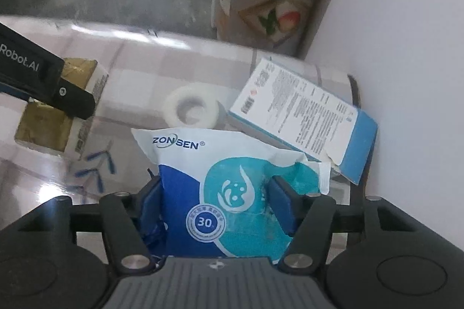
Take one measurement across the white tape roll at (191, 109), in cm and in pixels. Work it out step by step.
Real size ≈ 5.2 cm
Edges: (163, 104), (218, 107)
Apparent size = √((218 - 163)² + (107 - 104)²) = 55 px
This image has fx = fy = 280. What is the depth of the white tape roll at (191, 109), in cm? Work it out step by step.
Distance = focal length × real size / apparent size = 280 × 5.2 / 55 = 26.5 cm
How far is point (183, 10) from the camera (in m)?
0.95
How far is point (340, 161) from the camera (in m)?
0.22
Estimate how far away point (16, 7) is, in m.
0.97
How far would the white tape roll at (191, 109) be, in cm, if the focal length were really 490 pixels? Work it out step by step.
Distance = focal length × real size / apparent size = 490 × 5.2 / 55 = 46.3 cm
